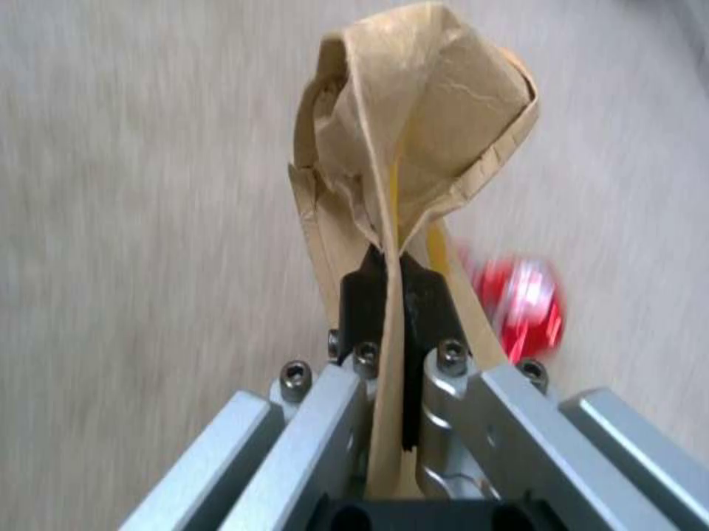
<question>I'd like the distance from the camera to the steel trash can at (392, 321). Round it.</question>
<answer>Not in this picture.</answer>
<question>Depth reading at the beige-grey carpet floor at (148, 222)? Roughly is fine.</question>
<answer>Around 217 millimetres.</answer>
<question>Can you tell how far the spot at (179, 382) is from the camera? Roughly is fine.</question>
<answer>Around 189 millimetres.</answer>
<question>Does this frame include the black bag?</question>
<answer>No.</answer>
